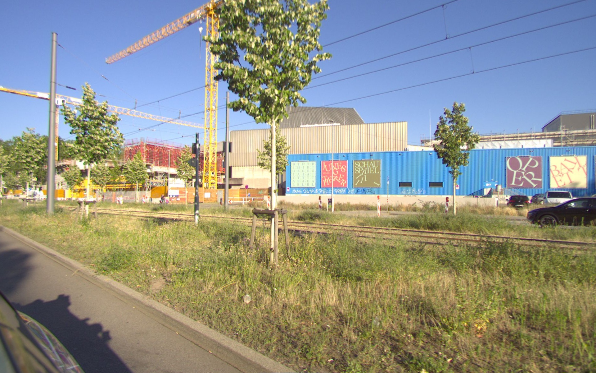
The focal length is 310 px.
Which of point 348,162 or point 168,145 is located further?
point 168,145

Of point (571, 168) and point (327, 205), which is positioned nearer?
point (327, 205)

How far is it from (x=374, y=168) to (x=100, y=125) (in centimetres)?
4191

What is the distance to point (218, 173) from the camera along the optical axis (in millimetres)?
79832

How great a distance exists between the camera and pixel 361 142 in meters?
69.5

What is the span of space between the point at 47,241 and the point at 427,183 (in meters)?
47.1

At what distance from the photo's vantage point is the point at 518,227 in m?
12.6

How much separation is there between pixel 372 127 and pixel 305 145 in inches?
619

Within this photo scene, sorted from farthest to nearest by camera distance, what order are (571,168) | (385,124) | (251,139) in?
(251,139)
(385,124)
(571,168)

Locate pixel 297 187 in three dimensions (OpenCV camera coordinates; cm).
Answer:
(73, 42, 5271)

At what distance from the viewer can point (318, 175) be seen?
51886mm

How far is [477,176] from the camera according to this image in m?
45.3

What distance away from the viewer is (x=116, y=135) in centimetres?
1351

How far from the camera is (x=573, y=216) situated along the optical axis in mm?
15263

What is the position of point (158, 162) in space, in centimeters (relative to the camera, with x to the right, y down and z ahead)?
(-2915, -484, 6669)

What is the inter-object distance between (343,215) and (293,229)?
594 centimetres

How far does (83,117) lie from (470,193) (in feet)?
157

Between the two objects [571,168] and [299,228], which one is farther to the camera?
[571,168]

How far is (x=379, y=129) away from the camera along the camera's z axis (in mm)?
68522

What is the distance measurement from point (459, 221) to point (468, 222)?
54cm

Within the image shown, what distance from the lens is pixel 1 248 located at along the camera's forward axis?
857cm

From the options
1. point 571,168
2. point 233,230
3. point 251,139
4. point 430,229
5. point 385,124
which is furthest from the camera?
point 251,139

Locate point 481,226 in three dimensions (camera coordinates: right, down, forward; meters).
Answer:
(7.42, 1.56, 12.18)
